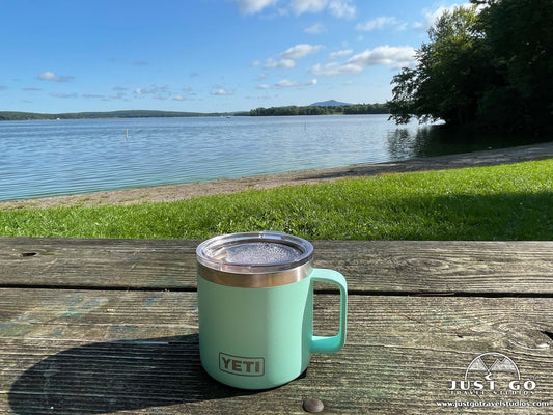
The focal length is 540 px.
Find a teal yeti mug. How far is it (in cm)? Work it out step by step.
Pixel: (260, 308)
Edge pixels: (256, 233), (265, 387)
Size in the image = sqrt((265 - 256)**2 + (387 - 233)**2) = 154 px
Physical size ~ 12.8 cm
Depth = focal length * physical size / size in the image = 540 * 12.8 / 154 = 44.9 cm
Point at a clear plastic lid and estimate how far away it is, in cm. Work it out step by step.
Pixel: (254, 252)
Edge pixels: (196, 253), (312, 251)
Size in the image = sqrt((312 - 196)**2 + (253 - 251)**2) = 116 px
Physical size ~ 9.8 cm
Depth = focal length * physical size / size in the image = 540 * 9.8 / 116 = 45.6 cm
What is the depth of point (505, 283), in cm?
47.4
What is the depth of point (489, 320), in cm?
46.3
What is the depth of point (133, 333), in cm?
45.9
